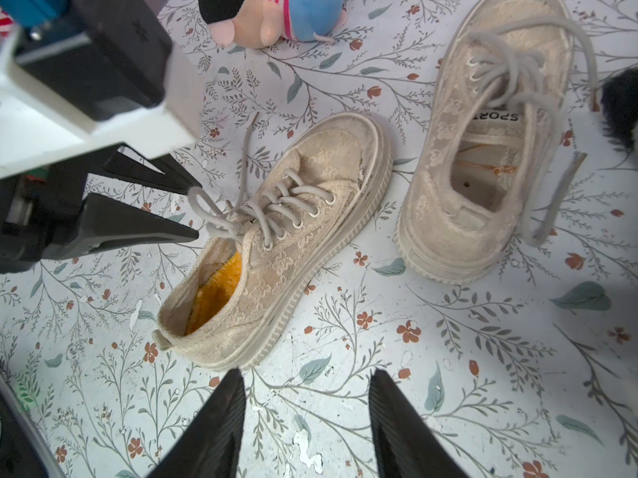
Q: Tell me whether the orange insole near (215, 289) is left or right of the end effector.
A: From what I can see, left.
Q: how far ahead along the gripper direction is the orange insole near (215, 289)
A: About 116 millimetres along the axis.
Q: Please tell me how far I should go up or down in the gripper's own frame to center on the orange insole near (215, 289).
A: It's 49 millimetres down.
